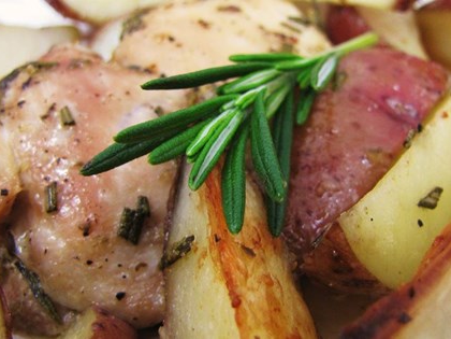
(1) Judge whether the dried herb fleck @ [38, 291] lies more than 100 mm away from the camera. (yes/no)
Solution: Yes.
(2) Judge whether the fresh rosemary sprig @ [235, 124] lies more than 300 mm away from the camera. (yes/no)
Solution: No.
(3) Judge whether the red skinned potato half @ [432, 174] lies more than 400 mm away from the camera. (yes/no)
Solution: No.
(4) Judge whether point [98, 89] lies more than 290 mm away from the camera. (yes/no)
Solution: No.
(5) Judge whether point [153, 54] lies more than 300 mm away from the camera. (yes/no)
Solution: No.
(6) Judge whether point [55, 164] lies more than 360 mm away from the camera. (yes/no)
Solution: No.
